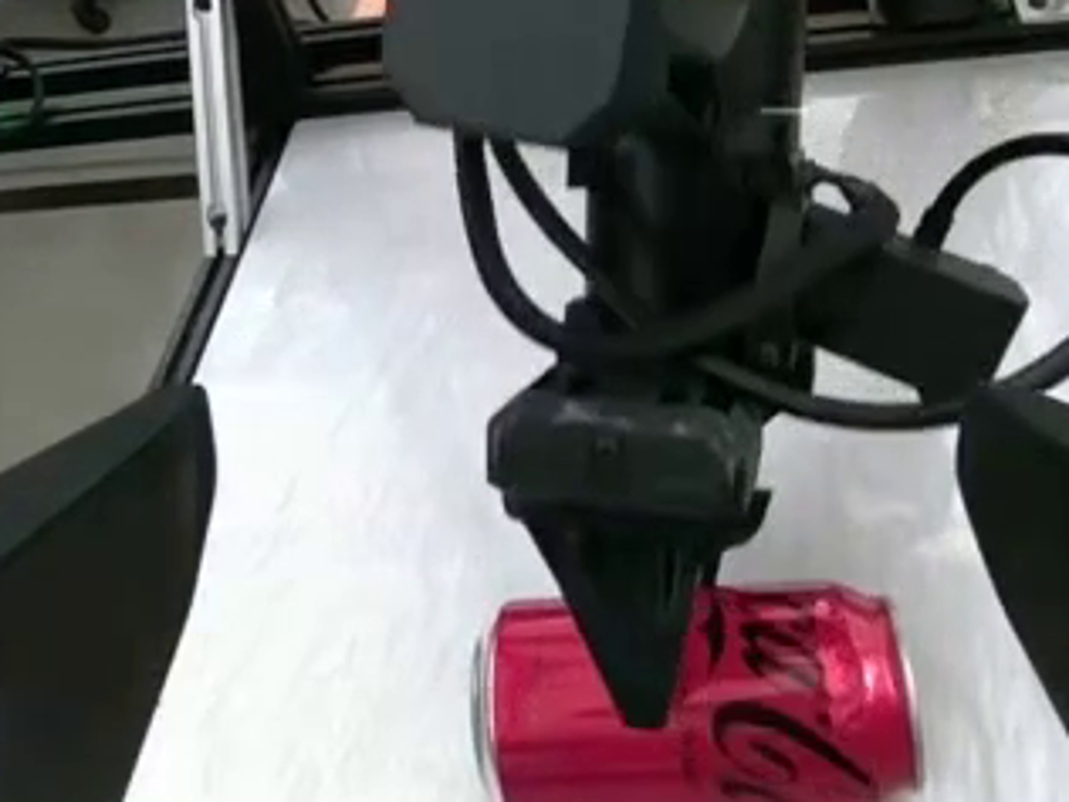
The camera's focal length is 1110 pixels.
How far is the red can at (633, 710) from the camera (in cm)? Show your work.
True size ≈ 12.1 cm
Opposite edges: (482, 720), (911, 693)
Size in pixels = sqrt((911 - 482)^2 + (720 - 693)^2) = 430 px
Depth = focal length * true size / size in pixels = 1110 * 12.1 / 430 = 31.2 cm
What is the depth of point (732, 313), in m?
0.268
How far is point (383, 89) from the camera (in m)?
0.630
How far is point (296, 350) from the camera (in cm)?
52.5
